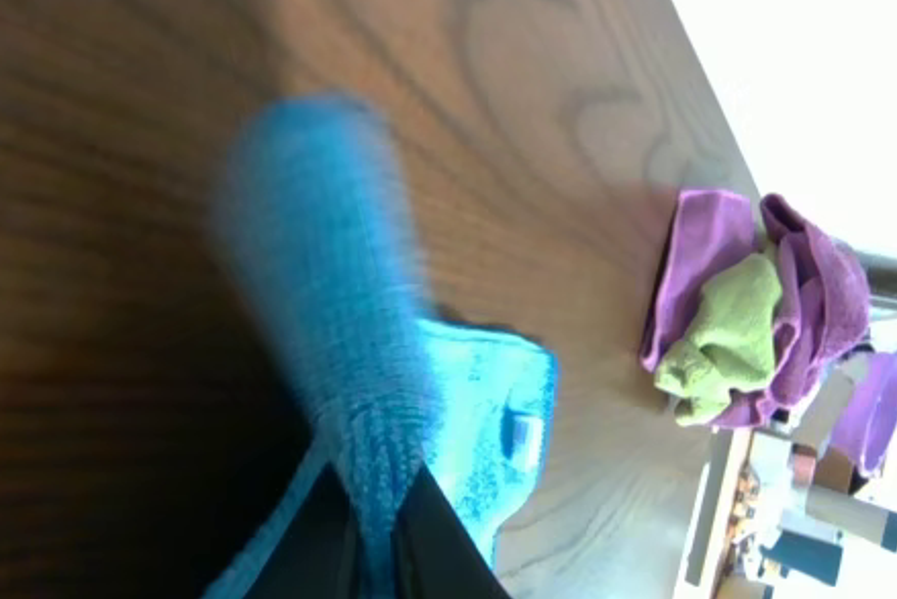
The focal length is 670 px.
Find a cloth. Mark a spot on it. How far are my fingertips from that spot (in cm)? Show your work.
Where the fingertips would meet: at (356, 488), depth ≈ 9.5 cm
Cloth: at (718, 360), depth ≈ 44.7 cm
Ahead = object depth − fingertip depth = 44.7 − 9.5 = 35.2 cm
Right of the fingertips ≈ 24.1 cm
Down from the fingertips ≈ 3.9 cm
Straight-line distance = √(ahead² + right² + down²) = √(35.2² + 24.1² + 3.9²) = 42.8 cm
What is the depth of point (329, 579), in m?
0.06
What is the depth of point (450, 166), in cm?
22.2
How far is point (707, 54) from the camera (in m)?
0.48
